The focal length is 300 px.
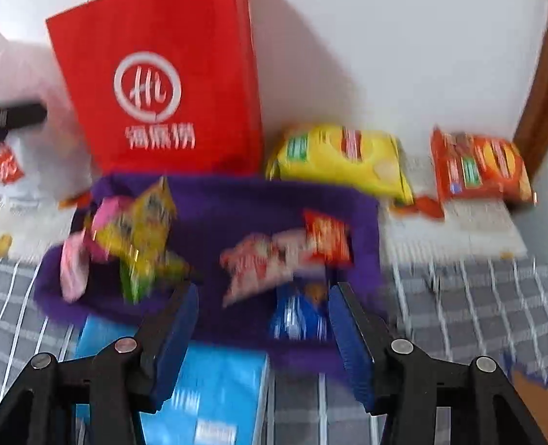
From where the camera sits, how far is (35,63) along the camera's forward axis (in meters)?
0.28

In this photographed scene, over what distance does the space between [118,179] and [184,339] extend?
13.34 inches

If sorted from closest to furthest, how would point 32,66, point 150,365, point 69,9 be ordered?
point 150,365 → point 69,9 → point 32,66

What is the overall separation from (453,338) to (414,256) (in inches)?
4.05

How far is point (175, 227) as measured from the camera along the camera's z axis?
33.9 cm

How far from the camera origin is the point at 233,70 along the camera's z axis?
0.26m

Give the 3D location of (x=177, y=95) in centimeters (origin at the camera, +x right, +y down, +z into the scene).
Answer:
(-10.1, -13.3, 28.3)

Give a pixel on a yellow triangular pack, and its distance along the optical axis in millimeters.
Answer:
(142, 226), 241 millimeters

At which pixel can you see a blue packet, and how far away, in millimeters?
(210, 406), 161 millimeters

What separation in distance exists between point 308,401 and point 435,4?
18.27 inches

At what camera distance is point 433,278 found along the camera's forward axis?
0.28 metres

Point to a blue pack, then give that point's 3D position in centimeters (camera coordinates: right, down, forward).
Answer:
(299,314), at (2.2, 7.8, 24.6)

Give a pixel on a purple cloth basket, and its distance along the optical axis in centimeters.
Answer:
(239, 197), 35.3 centimeters

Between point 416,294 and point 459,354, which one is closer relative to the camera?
point 459,354

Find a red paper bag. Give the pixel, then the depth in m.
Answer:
(166, 76), 0.267 m

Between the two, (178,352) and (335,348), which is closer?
(178,352)

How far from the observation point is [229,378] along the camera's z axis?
0.576 ft

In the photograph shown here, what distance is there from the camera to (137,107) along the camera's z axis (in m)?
0.30

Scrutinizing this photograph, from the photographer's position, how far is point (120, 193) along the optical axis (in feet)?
1.17

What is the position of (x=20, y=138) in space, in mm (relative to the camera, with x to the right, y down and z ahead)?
(-327, -106, 270)

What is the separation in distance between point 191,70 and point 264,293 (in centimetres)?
22.8

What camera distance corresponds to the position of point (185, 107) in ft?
0.96

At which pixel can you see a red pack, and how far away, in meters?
(326,241), 0.278 meters
